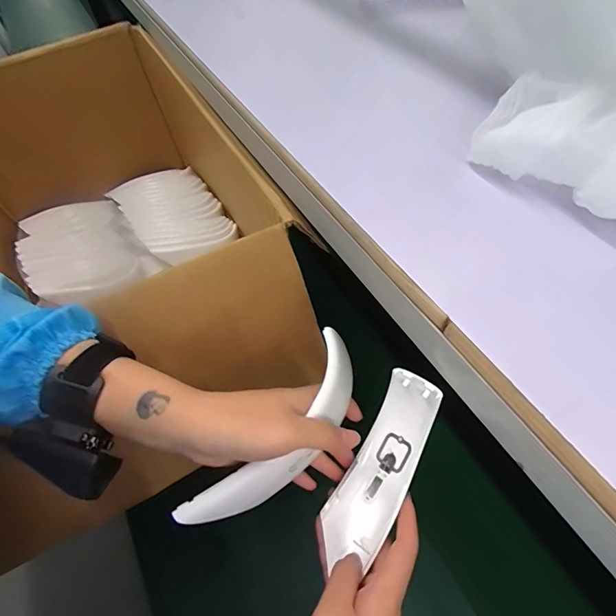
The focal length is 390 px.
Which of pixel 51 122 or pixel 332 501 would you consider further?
pixel 51 122

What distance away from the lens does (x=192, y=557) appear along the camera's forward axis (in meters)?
0.618

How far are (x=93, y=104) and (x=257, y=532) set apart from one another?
3.121 feet

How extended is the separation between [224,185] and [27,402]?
987 millimetres

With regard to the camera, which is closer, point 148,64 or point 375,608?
point 375,608

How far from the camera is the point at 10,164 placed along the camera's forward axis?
0.989 metres

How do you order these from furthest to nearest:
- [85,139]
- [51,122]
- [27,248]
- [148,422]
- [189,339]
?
[85,139] → [51,122] → [27,248] → [189,339] → [148,422]

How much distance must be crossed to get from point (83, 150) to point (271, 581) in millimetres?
1048

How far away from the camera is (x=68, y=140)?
0.951 metres

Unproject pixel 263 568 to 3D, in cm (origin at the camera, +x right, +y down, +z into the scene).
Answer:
(-6.7, 39.5, 59.0)

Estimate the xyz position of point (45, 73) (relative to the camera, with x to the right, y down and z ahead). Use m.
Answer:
(-0.500, -0.445, 0.741)

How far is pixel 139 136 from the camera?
104.3 cm

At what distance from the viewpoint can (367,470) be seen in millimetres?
330

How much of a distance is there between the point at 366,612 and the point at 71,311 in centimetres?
28.6

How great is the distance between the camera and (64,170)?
102.8 cm

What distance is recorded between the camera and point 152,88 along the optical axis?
0.912 m

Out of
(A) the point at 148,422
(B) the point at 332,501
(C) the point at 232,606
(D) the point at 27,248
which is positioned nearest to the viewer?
(A) the point at 148,422

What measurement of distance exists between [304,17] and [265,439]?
94.9 cm

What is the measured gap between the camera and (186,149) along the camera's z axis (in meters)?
1.141

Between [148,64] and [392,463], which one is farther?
[148,64]

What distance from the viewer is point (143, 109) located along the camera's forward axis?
966 millimetres

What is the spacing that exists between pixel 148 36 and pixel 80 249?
44.9cm

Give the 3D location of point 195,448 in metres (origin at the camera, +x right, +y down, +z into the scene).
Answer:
(-0.074, 0.092, 0.255)
